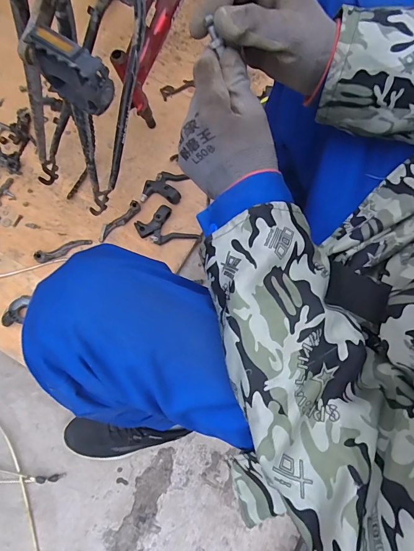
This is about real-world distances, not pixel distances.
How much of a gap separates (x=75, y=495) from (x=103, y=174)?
2.240 feet

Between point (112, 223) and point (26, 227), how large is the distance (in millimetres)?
196

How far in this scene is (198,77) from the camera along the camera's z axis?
0.296 m

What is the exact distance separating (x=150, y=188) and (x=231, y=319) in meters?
0.616

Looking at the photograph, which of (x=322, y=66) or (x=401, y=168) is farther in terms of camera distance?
(x=401, y=168)

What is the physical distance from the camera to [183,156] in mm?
331

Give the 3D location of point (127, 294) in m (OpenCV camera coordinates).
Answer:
(-0.066, 0.016, 0.290)

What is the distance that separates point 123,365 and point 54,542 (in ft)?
1.908

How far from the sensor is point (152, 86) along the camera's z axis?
91.0 centimetres

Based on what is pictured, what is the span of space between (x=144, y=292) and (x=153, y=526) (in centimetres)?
55.9

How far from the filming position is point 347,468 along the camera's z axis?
0.668 ft

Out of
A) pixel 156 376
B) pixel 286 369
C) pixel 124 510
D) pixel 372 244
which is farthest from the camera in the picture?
pixel 124 510

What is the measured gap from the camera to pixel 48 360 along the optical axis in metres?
0.279

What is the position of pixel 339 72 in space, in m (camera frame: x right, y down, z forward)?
(0.121, -0.185, 0.315)

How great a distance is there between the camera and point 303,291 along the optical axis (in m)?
0.264

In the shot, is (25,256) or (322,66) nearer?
(322,66)

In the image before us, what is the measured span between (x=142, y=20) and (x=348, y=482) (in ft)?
2.280

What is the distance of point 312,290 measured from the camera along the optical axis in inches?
10.45

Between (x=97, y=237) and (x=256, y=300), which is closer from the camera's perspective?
(x=256, y=300)

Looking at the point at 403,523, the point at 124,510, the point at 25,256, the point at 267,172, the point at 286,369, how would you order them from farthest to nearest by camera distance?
the point at 25,256 > the point at 124,510 > the point at 267,172 > the point at 286,369 > the point at 403,523

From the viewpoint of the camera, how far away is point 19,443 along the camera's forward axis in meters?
0.659

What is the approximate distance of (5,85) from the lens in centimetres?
86.3

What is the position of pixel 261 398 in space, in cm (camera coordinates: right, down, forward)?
(3.8, 8.6, 24.2)
